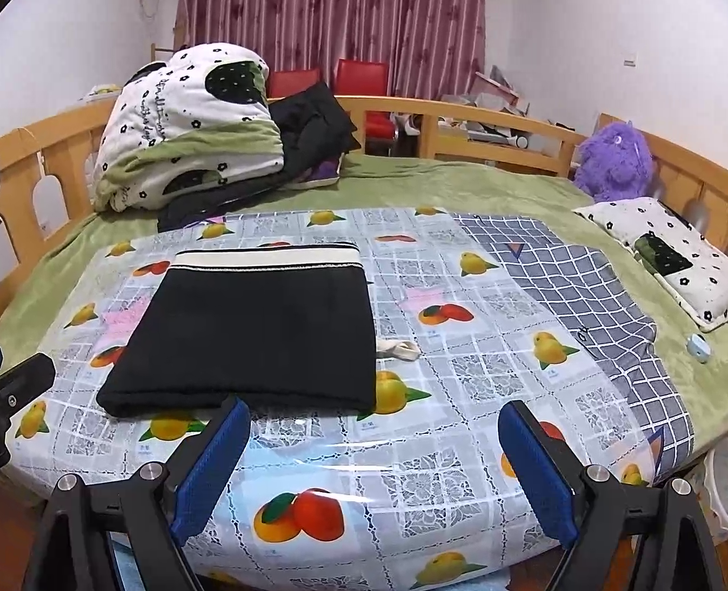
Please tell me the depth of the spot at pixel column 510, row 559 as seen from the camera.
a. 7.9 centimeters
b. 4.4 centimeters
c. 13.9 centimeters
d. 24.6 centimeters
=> d. 24.6 centimeters
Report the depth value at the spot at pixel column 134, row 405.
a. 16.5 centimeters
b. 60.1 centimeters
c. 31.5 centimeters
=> c. 31.5 centimeters
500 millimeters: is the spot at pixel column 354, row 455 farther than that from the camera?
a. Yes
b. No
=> b. No
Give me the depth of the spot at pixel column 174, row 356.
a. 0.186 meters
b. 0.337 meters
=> b. 0.337 meters
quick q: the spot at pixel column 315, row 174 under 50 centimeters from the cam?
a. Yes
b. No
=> b. No
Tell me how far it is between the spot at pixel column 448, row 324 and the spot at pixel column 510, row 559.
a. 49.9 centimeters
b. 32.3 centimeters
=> b. 32.3 centimeters
